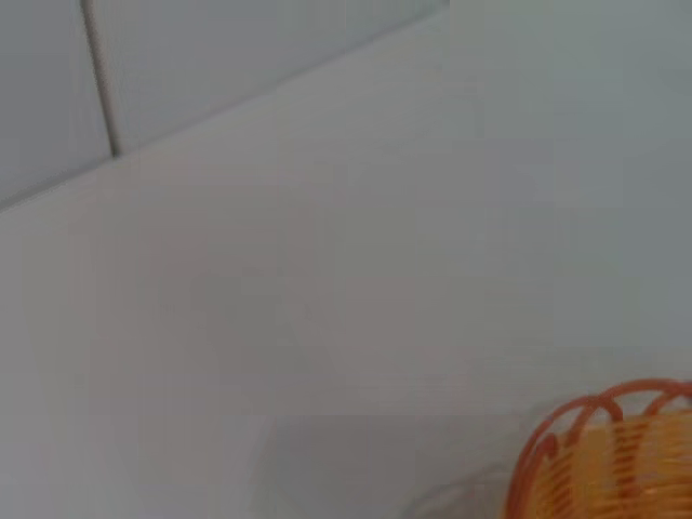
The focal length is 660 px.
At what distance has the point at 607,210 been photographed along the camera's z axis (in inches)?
14.03

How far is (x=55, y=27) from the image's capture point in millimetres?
292

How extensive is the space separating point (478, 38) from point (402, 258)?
0.747 ft

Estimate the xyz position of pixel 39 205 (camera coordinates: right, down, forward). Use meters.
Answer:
(-0.152, -0.029, 0.337)

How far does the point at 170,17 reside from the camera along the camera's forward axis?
0.331m

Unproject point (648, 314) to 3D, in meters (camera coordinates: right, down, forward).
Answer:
(0.143, 0.024, 0.308)

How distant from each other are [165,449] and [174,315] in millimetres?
65

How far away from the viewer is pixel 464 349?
0.290m

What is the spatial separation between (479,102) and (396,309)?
18.2 centimetres

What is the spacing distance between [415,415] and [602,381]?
83 mm

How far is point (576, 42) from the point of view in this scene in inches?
18.73

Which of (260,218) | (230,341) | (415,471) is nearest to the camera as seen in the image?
(415,471)

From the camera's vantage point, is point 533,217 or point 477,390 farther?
point 533,217

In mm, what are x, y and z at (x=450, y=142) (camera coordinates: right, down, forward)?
(66, -71, 391)

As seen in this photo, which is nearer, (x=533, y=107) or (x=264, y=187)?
(x=264, y=187)

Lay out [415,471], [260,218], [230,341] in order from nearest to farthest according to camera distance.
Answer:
[415,471]
[230,341]
[260,218]

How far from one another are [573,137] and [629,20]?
0.560 feet

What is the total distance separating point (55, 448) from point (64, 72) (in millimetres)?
170

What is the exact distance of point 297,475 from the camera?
0.812 ft

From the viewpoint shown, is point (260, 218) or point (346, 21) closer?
point (260, 218)

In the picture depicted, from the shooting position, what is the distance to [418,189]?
36.1cm

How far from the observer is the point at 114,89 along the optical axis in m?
0.333

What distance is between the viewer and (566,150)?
15.38 inches
